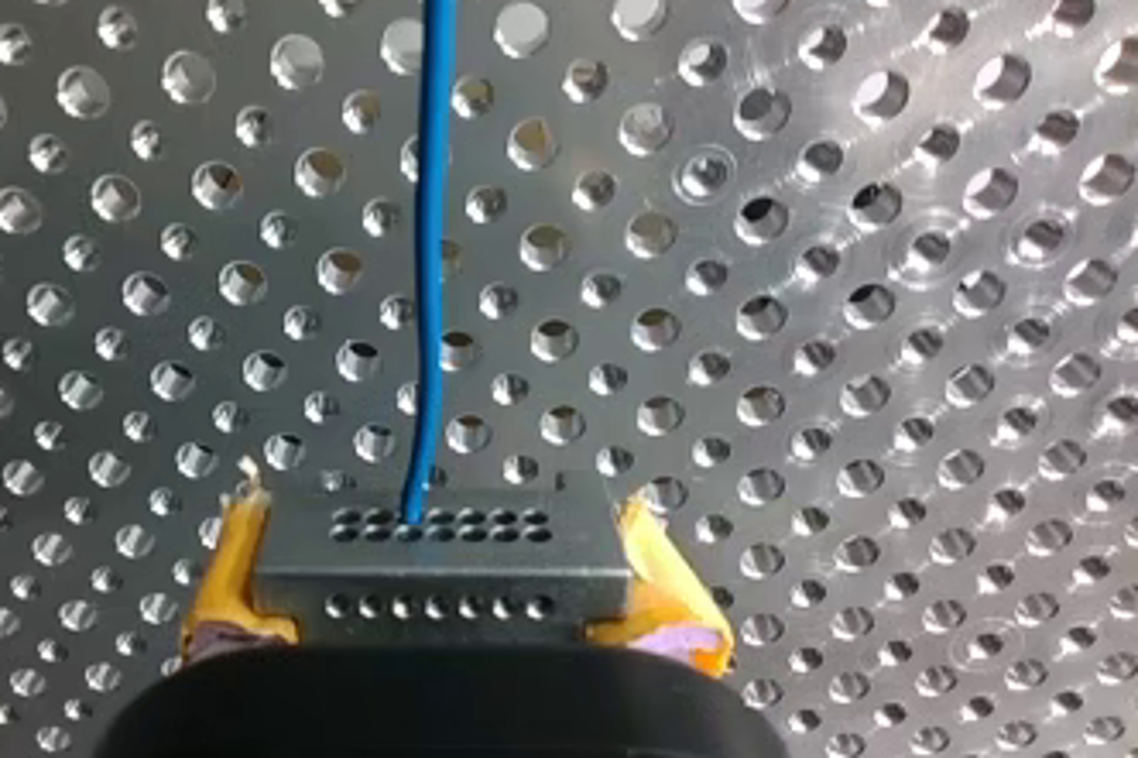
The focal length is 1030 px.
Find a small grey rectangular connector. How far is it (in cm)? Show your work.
Pixel: (505, 574)
Edges: (254, 568), (624, 559)
Apparent size = √((624 - 254)² + (568 - 559)²) = 370 px
Physical size ≈ 4.1 cm
Depth = focal length · physical size / apparent size = 1030 · 4.1 / 370 = 11.4 cm
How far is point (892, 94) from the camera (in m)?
0.182
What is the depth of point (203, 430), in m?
0.223
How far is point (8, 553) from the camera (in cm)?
24.2
